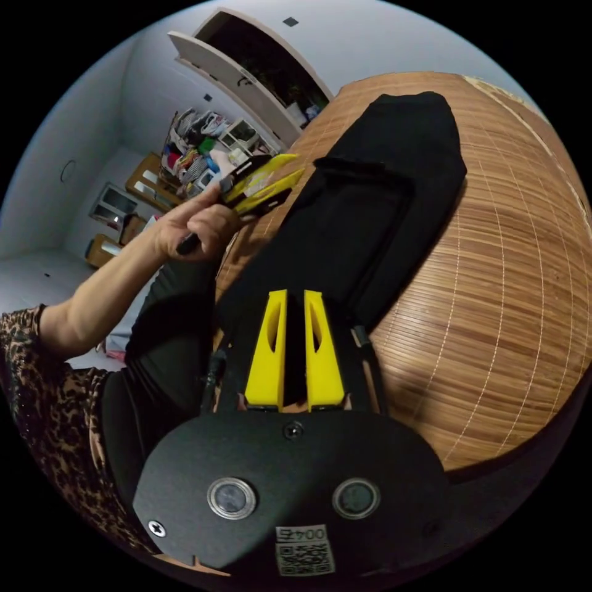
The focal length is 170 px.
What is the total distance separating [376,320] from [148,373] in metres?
0.443

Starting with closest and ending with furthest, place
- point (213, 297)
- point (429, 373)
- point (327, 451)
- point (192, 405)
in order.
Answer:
point (327, 451) < point (429, 373) < point (192, 405) < point (213, 297)

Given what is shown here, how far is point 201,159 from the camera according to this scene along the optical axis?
168.2cm

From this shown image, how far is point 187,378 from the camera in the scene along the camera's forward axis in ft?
1.003

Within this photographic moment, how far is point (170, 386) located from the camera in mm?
279

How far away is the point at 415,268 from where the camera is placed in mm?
180

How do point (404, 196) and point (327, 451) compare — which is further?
point (404, 196)

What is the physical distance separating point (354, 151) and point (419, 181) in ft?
0.488

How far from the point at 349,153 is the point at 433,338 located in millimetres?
337

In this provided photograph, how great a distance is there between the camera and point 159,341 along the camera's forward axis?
1.008ft

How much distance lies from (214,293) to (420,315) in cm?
44.2

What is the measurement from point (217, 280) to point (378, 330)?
41.4 centimetres

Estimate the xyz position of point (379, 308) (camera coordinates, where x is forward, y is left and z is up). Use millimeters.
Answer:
(172, -87, -8)

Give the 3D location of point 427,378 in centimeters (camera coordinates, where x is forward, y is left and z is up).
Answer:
(14.0, -13.5, -8.0)

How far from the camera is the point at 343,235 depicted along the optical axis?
7.75 inches

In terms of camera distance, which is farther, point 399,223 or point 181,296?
point 181,296

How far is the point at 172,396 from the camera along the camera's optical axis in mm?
272

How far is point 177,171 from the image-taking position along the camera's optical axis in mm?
1727

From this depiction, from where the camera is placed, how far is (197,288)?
15.57 inches

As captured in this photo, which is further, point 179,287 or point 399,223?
point 179,287

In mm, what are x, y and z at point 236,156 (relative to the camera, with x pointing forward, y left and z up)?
(1721, 803, 1899)

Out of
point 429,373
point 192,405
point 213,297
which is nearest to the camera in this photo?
point 429,373

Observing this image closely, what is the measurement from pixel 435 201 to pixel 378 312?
0.167 metres
